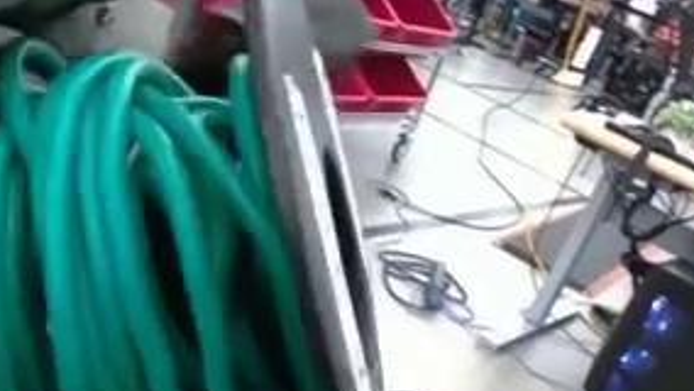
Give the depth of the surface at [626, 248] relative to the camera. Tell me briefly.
Approximately 274 cm.
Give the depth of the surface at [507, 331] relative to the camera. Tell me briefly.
Approximately 268 cm.
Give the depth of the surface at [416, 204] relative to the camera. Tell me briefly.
Approximately 351 cm.
